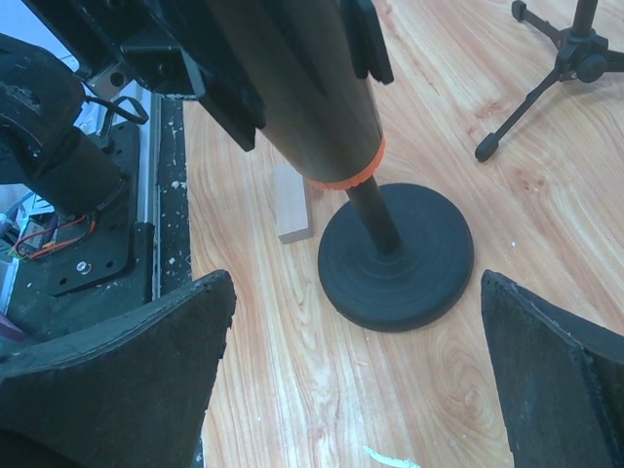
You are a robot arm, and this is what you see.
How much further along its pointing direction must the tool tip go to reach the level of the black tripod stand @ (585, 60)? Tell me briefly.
23.3 cm more.
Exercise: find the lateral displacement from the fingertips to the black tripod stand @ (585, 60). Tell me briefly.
Should be 17.5 cm to the right.
